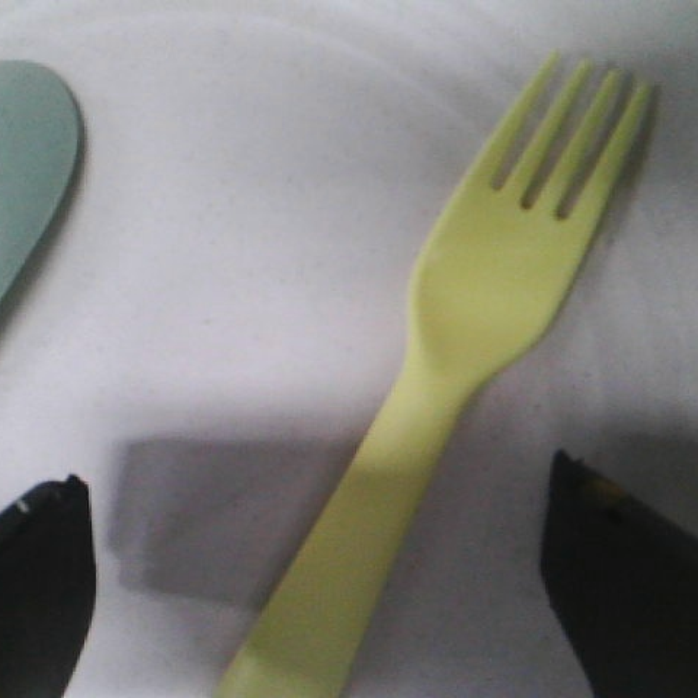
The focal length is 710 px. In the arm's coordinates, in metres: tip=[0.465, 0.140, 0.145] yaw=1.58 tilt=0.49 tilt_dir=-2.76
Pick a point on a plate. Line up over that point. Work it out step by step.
Plate: at (194, 355)
Going straight down, the gripper lands at: (331, 516)
Error right in the picture ≈ -0.027 m
Error up in the picture ≈ 0.029 m
Picture right, in the arm's axes = (cos(yaw), sin(yaw)) = (cos(1.58), sin(1.58)) = (-0.009, 1.000)
Picture up, in the arm's axes = (-sin(yaw), cos(yaw)) = (-1.000, -0.009)
Move = error right * picture right + error up * picture up = -0.027 * (-0.009, 1.000) + 0.029 * (-1.000, -0.009) = (-0.029, -0.027) m
New position = tip + move = (0.465, 0.140) + (-0.029, -0.027) = (0.436, 0.113) m
Distance to move = sqrt((-0.029)^2 + (-0.027)^2) = 0.040 m
Lined up to begin with (within 0.02 m)? 0.040 >= 0.02, so no
